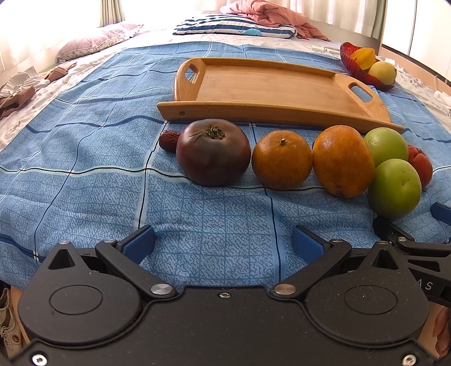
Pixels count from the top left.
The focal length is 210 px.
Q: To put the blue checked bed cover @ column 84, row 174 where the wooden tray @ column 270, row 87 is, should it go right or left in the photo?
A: right
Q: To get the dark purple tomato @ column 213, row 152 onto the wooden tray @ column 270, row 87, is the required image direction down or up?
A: up
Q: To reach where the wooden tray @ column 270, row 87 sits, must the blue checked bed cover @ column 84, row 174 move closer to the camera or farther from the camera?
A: farther
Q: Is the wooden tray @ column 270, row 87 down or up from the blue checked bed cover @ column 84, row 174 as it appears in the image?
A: up
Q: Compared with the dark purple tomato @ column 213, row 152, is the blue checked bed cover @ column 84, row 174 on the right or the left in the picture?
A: left
